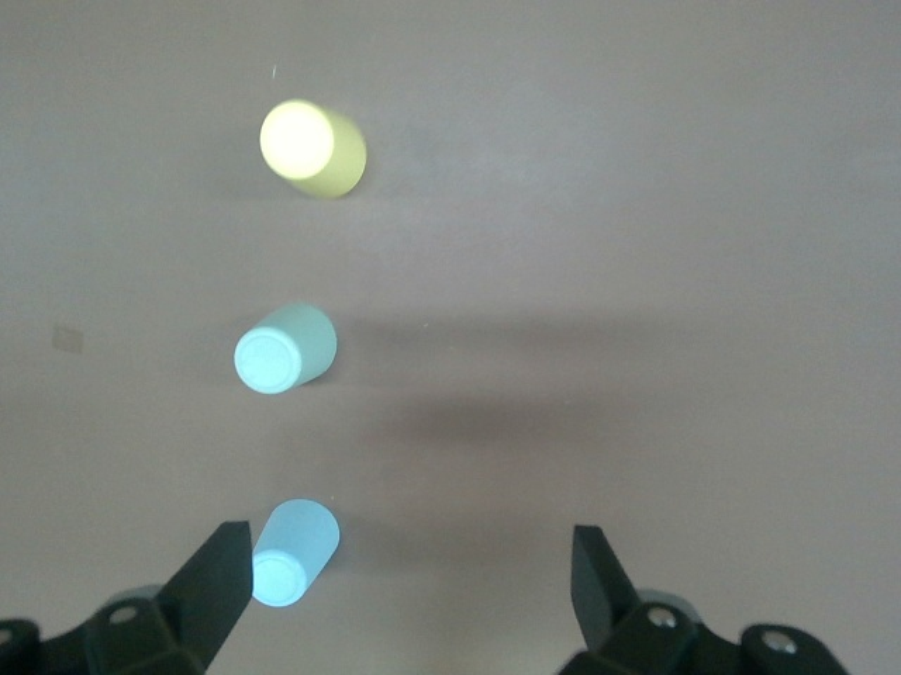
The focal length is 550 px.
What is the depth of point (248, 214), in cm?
50.3
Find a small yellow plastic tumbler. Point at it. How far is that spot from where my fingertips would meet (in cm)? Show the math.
Where the fingertips would meet: at (418, 537), depth ≈ 16.4 cm
Small yellow plastic tumbler: at (311, 144), depth ≈ 40.7 cm
Forward = object depth − fingertip depth = 40.7 − 16.4 = 24.3 cm
Right of the fingertips ≈ -9.6 cm
Down from the fingertips ≈ -20.7 cm
Straight-line distance = √(forward² + right² + down²) = √(24.3² + (-9.6)² + (-20.7)²) = 33.3 cm
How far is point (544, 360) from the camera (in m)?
0.519
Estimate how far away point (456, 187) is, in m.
0.492
